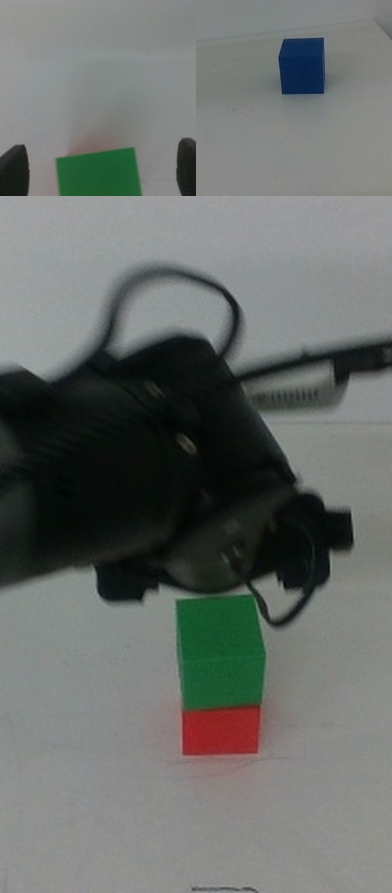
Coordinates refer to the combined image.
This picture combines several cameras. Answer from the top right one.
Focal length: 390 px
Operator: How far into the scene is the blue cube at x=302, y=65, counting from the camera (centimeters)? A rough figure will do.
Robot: 43 centimeters
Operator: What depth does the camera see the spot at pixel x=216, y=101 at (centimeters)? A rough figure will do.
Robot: 46 centimeters
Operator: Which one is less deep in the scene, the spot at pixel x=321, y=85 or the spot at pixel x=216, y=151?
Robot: The spot at pixel x=216, y=151
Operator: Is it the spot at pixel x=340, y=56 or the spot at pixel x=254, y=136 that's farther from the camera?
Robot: The spot at pixel x=340, y=56
